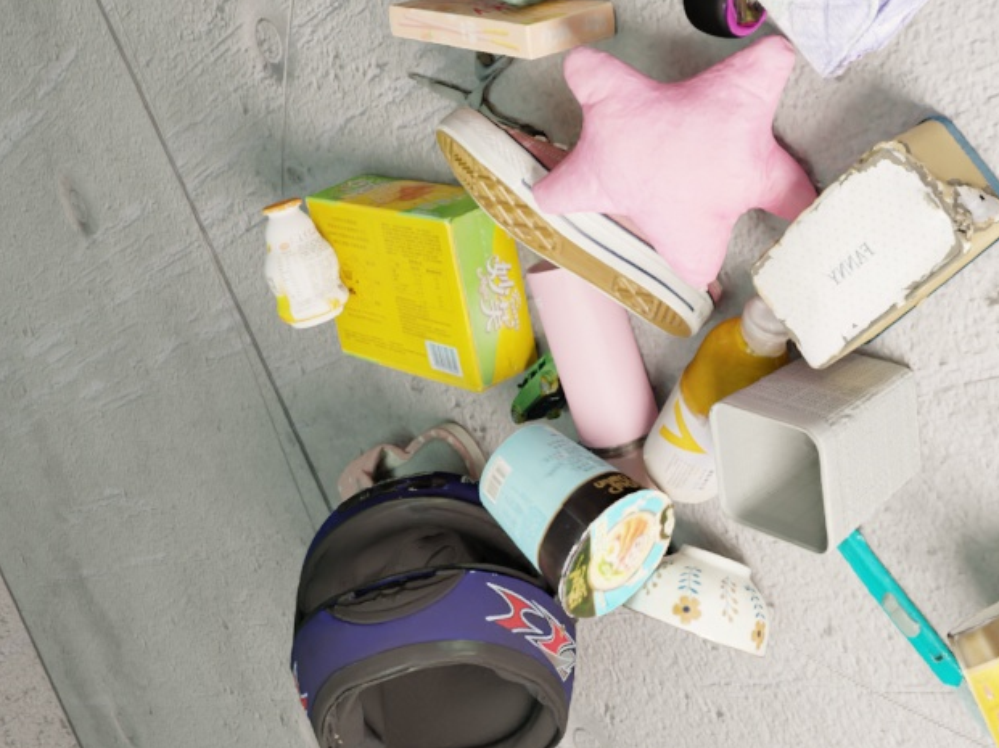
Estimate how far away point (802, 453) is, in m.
0.911
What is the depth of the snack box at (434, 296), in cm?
127.8
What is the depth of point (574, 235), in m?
1.024
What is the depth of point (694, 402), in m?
1.014
